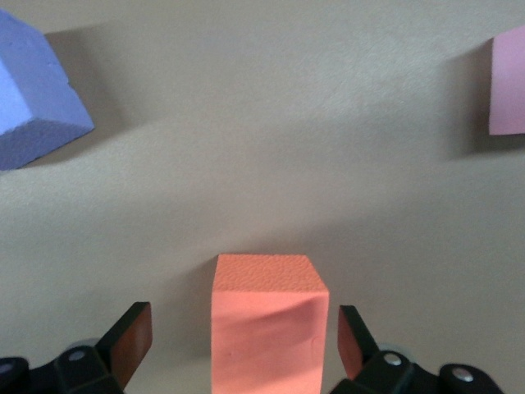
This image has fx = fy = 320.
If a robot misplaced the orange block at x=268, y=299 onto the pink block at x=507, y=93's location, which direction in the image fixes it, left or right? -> left
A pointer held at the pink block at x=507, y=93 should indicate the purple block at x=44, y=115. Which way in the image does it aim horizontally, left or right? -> left
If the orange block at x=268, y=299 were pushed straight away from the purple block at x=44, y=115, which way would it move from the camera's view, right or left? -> right
